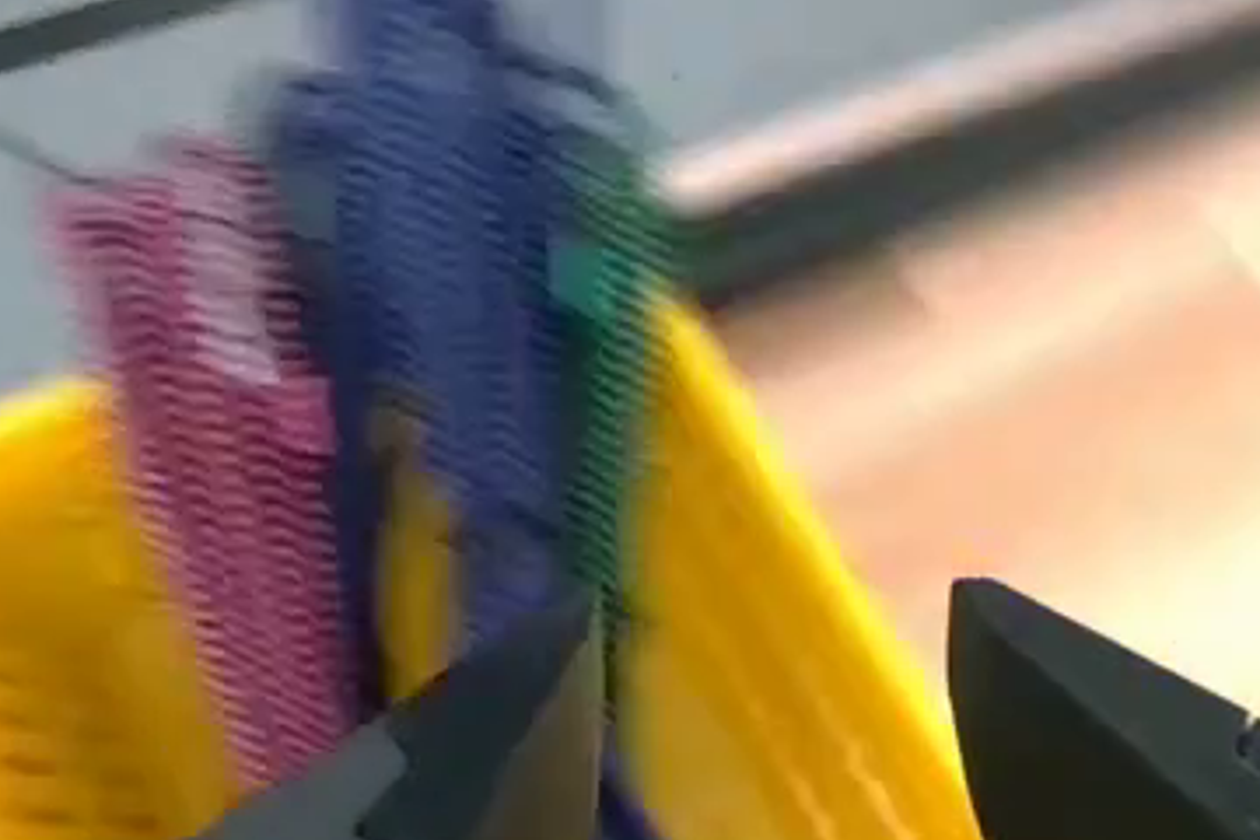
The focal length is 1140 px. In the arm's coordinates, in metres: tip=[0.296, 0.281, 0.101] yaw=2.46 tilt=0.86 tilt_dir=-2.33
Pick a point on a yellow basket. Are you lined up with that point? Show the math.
Yellow basket: pixel (36, 691)
Spot straight below the gripper: (693, 817)
Gap right in the picture ≈ -0.098 m
Gap up in the picture ≈ 0.010 m
Picture right, in the arm's axes = (cos(yaw), sin(yaw)) = (cos(2.46), sin(2.46)) = (-0.777, 0.630)
Picture up, in the arm's axes = (-sin(yaw), cos(yaw)) = (-0.630, -0.777)
Move = gap right × picture right + gap up × picture up = -0.098 × (-0.777, 0.630) + 0.010 × (-0.630, -0.777) = (0.070, -0.070) m
Goal = tip + move = (0.296, 0.281) + (0.070, -0.070) = (0.366, 0.211) m
Distance to move = √(0.070² + (-0.070)²) = 0.099 m
Lined up (within 0.02 m)? 0.099 ≥ 0.02, so no
